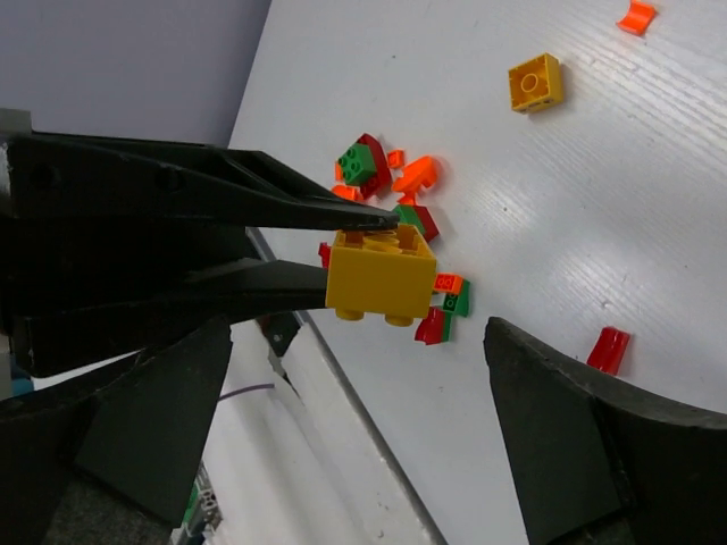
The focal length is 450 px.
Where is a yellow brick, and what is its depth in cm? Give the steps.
Position in the image: (379, 276)
Edges: (330, 267), (434, 278)
Apparent span = sqrt((434 - 330)**2 + (278 - 267)**2) = 105 px
Real span ~ 3.1 cm
Depth = focal length * real span / apparent span = 450 * 3.1 / 105 = 13.3 cm
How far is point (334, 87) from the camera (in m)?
0.533
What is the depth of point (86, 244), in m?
0.147
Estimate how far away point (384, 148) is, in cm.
47.4
